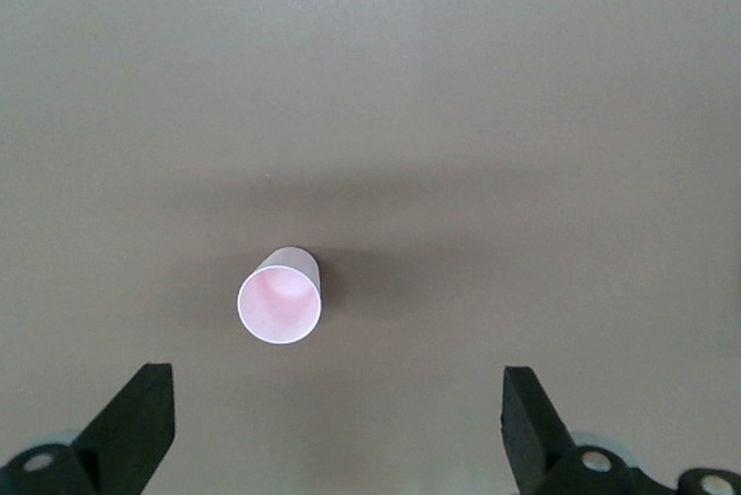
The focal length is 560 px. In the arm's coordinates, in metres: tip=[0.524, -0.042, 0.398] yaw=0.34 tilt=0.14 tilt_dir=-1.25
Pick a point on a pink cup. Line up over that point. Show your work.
Pink cup: at (280, 298)
Where the gripper would land: (366, 138)
Offset right in the image ≈ -0.092 m
Offset up in the image ≈ -0.159 m
Image right, in the arm's axes = (cos(yaw), sin(yaw)) = (cos(0.34), sin(0.34)) = (0.943, 0.333)
Image up, in the arm's axes = (-sin(yaw), cos(yaw)) = (-0.333, 0.943)
Move = offset right × image right + offset up × image up = -0.092 × (0.943, 0.333) + (-0.159) × (-0.333, 0.943) = (-0.034, -0.181) m
New position = tip + move = (0.524, -0.042) + (-0.034, -0.181) = (0.490, -0.223) m
Length of the move = √((-0.034)² + (-0.181)²) = 0.184 m
Lined up before the move (within 0.02 m)? 0.184 ≥ 0.02, so no
